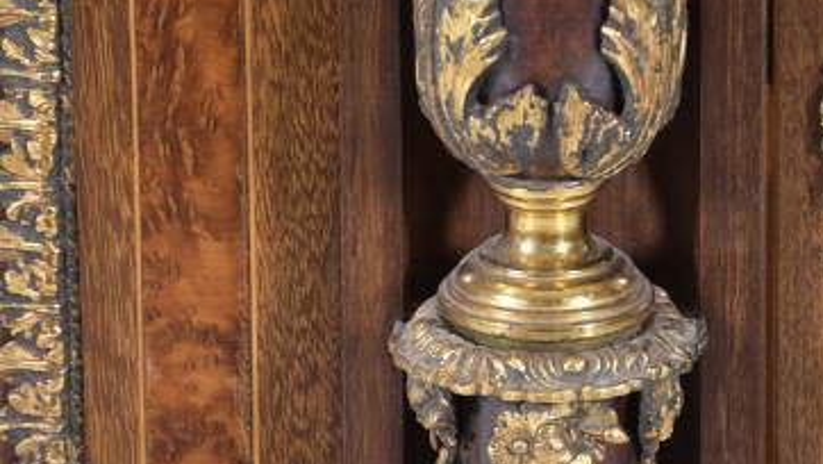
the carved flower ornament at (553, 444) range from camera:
39.4 inches
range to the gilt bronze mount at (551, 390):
39.1 inches
